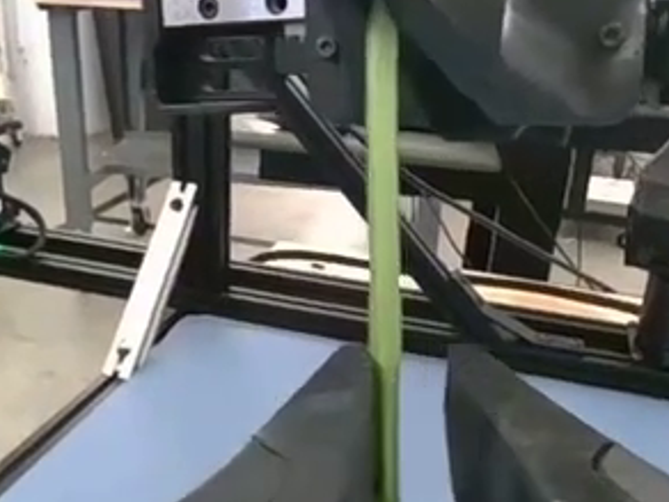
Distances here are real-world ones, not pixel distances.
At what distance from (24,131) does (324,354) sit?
3803 millimetres

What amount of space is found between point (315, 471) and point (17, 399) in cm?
204.7

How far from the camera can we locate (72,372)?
6.727 ft

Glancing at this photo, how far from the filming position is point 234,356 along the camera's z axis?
20.81 inches

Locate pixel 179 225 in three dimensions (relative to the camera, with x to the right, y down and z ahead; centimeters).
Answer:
(-11.3, -1.9, 54.8)

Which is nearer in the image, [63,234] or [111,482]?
[111,482]

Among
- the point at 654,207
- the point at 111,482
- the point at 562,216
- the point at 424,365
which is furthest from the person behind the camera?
the point at 562,216

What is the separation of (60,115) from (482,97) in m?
2.403

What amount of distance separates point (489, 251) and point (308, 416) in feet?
2.498

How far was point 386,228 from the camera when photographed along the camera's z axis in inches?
4.37

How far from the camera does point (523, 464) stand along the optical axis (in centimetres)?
7.0

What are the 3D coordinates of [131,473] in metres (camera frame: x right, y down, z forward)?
(-0.111, 0.122, 0.406)

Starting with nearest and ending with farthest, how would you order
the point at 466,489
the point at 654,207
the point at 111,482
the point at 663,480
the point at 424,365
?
the point at 663,480
the point at 466,489
the point at 111,482
the point at 654,207
the point at 424,365

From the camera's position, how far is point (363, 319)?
1.841 ft

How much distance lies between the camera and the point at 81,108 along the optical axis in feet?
7.691

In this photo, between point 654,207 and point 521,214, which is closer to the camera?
point 654,207

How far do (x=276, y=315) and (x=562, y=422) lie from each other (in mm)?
502

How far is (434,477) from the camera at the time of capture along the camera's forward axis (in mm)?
415

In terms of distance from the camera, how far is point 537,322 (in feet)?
1.864

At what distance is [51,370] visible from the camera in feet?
6.753

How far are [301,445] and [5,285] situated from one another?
2716 mm

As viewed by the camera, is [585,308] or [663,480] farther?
[585,308]

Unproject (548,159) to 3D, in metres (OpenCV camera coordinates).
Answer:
(0.250, -0.107, 0.862)
